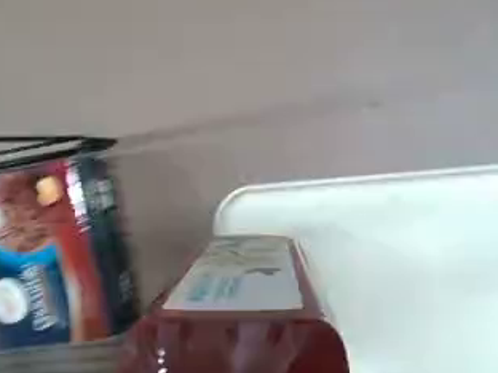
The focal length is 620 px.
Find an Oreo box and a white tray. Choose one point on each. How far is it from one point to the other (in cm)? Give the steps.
Oreo box: pixel (48, 252), depth ≈ 52.1 cm
White tray: pixel (425, 260), depth ≈ 51.3 cm
Difference in the image plane ≈ 31.6 cm
Depth difference = 52.1 − 51.3 = 0.8 cm
Total distance = √(difference in the image plane² + depth difference²) = √(31.6² + 0.8²) = 31.6 cm
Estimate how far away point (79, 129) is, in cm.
57.0
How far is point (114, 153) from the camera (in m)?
0.565
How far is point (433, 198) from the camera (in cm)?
50.5
